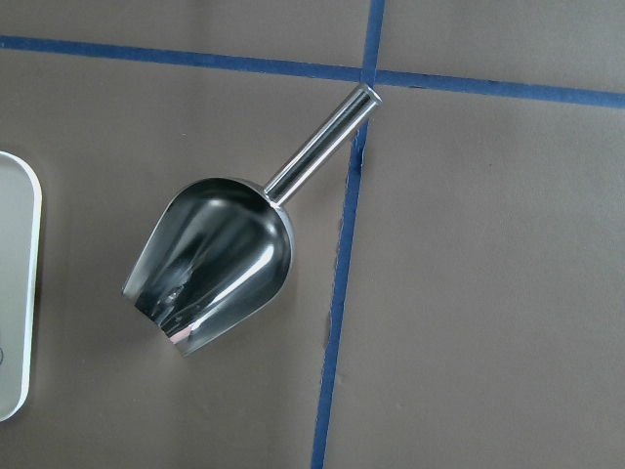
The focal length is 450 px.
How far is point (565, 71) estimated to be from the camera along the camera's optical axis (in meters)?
0.32

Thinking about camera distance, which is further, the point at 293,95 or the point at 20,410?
the point at 20,410

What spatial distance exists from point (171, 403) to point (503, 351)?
0.26 meters

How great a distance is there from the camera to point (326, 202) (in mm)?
340

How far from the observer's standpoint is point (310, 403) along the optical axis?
35.5 centimetres

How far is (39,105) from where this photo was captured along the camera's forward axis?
35.6 cm

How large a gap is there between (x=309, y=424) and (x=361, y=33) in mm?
299

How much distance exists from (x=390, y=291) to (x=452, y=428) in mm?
116

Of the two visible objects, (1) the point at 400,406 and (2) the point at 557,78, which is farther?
(1) the point at 400,406

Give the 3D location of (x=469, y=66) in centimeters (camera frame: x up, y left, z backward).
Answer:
(11.8, -11.1, -32.1)

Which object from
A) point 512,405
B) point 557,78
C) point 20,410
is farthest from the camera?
point 20,410

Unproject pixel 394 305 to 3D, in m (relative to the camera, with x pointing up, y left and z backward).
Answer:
(-0.055, -0.061, -0.342)

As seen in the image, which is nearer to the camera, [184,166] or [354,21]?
[354,21]

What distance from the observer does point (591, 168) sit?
0.32 m

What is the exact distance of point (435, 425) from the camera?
0.35m

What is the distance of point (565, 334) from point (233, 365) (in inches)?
9.92

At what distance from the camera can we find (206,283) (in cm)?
33.1

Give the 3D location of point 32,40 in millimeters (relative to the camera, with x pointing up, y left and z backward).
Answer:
(151, 220, -352)

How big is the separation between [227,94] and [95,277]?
180 millimetres

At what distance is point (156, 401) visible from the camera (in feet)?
1.21

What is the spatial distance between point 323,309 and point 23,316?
0.24 meters

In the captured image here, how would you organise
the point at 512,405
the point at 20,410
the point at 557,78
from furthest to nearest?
the point at 20,410, the point at 512,405, the point at 557,78

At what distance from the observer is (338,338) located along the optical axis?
0.35 m
